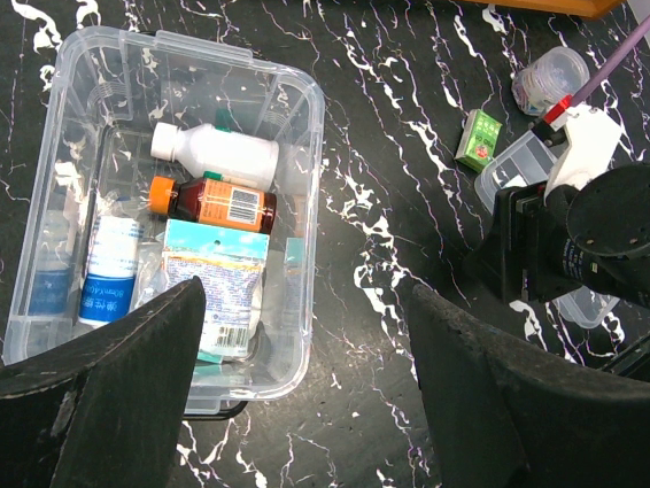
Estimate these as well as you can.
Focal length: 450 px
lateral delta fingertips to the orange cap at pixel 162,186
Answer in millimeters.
That's 114 mm left.

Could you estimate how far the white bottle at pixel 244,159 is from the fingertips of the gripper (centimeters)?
23.4 cm, roughly.

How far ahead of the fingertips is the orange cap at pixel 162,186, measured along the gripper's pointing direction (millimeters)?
Still 173 mm.

